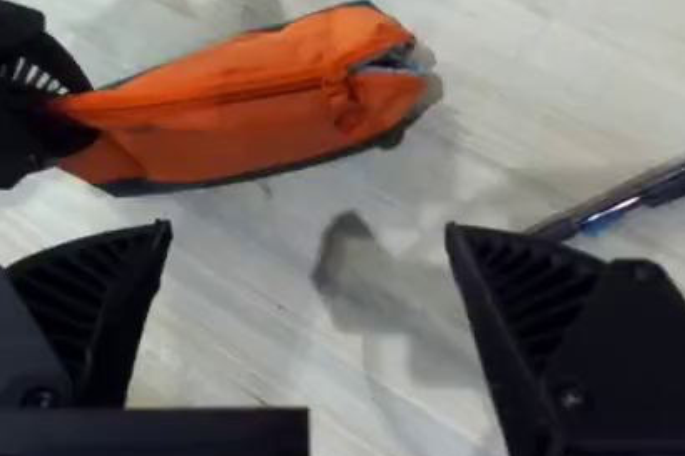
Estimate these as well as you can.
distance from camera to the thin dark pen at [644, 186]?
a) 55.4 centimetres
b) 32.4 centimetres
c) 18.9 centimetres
b

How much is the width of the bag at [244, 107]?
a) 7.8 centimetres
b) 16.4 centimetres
a

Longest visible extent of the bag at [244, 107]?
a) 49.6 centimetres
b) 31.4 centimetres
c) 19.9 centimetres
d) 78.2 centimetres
c

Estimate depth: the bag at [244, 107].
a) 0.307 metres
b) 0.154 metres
a

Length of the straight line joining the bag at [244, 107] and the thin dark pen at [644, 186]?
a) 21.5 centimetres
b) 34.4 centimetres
a

